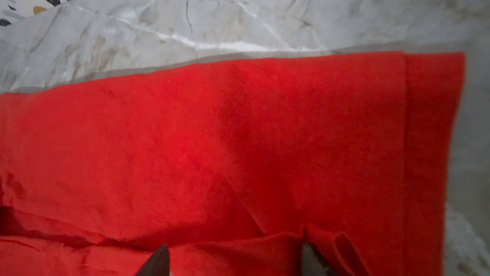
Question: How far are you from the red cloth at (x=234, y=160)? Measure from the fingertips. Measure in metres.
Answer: I estimate 0.043 m.

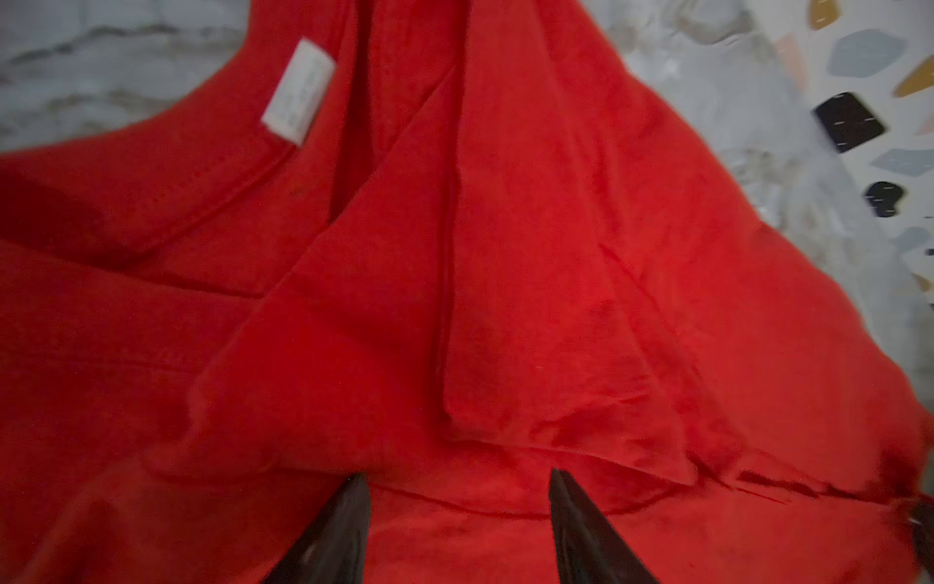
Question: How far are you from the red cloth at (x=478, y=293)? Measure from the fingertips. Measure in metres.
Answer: I estimate 0.059 m.

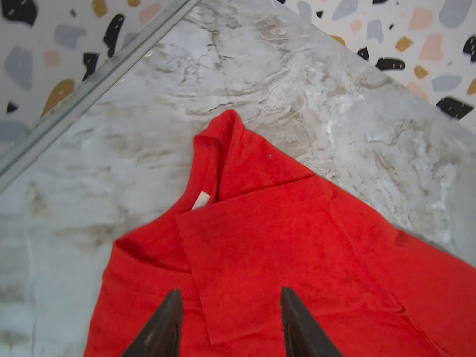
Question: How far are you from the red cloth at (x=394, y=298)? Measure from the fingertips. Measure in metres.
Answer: I estimate 0.238 m.

